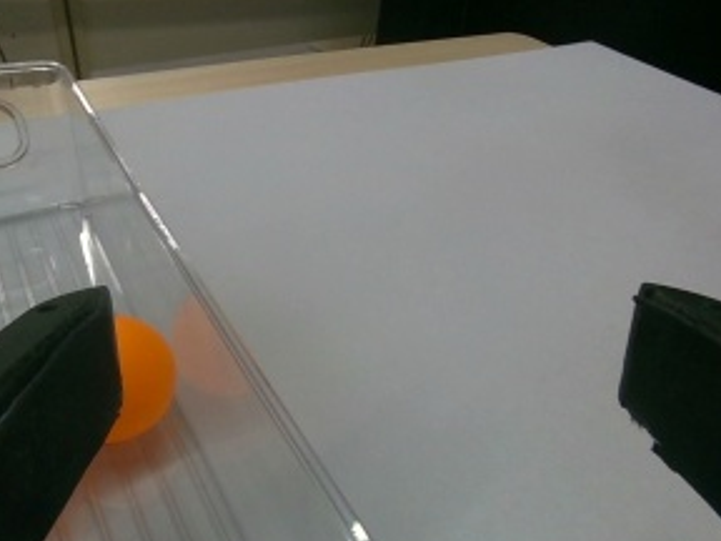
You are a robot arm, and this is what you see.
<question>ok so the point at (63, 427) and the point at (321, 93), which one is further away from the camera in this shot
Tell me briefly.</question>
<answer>The point at (321, 93), by depth.</answer>
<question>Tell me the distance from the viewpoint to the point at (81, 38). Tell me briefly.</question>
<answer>About 130 cm.</answer>
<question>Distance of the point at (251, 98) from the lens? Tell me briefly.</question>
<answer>Estimated at 39 cm.</answer>
